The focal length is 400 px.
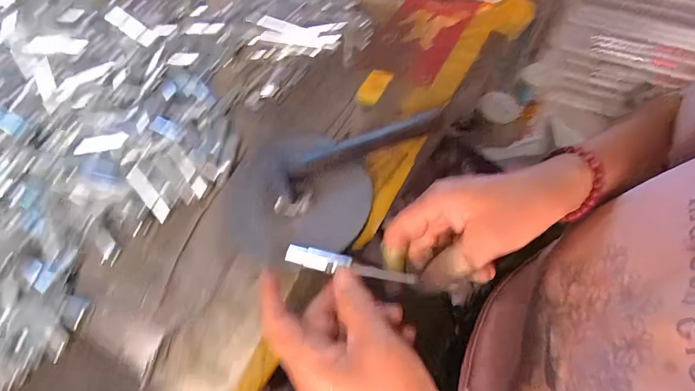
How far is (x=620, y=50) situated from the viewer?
1141 mm

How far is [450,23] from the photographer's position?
0.47 meters

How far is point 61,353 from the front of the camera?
290 mm

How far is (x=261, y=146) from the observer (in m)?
0.39

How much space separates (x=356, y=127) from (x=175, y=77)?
20.1 centimetres

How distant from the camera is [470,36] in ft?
1.51

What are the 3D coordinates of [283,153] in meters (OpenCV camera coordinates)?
(-0.059, -0.040, 0.370)

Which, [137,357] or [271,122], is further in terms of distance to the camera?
[271,122]

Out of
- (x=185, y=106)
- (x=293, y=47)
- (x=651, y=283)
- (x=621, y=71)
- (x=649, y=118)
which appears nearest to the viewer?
(x=651, y=283)

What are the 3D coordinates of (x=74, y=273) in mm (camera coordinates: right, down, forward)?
(-220, 63, 320)

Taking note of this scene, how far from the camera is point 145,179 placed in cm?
34.7

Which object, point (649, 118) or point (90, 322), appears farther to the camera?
point (649, 118)

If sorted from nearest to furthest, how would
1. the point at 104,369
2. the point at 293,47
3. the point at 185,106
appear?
the point at 104,369 < the point at 185,106 < the point at 293,47

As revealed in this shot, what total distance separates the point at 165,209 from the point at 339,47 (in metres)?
0.26

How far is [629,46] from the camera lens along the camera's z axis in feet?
3.75

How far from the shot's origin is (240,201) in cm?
35.0

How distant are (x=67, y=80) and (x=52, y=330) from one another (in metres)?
0.24

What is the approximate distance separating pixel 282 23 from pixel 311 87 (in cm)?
9.5

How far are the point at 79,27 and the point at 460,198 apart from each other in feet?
1.38

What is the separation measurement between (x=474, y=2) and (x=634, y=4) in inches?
41.11

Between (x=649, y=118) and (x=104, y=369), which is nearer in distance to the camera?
(x=104, y=369)

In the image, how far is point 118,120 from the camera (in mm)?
366

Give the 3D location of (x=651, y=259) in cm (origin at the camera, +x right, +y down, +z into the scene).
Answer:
(19.2, 4.0, 25.1)
